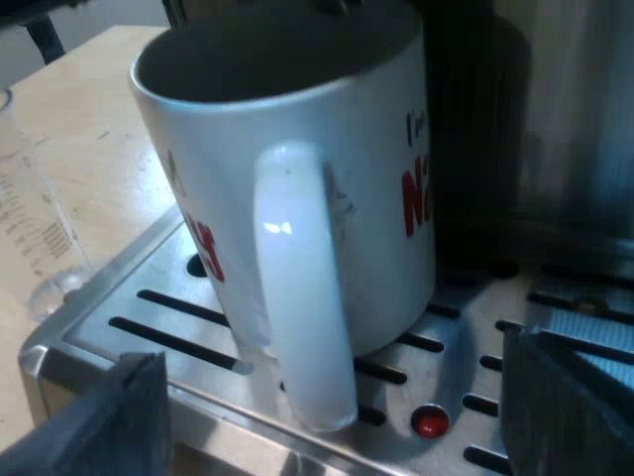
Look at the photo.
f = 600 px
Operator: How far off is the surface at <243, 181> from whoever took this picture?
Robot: The surface at <243, 181> sits about 149 millimeters away.
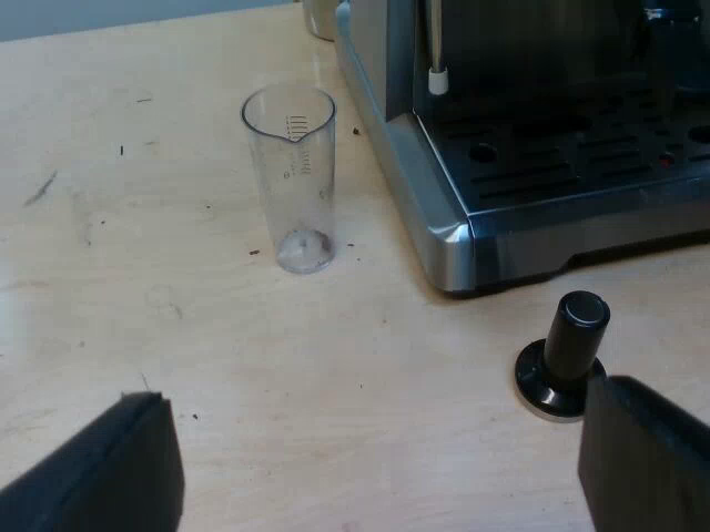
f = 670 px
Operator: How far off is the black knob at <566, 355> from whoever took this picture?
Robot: The black knob at <566, 355> sits about 343 millimeters away.
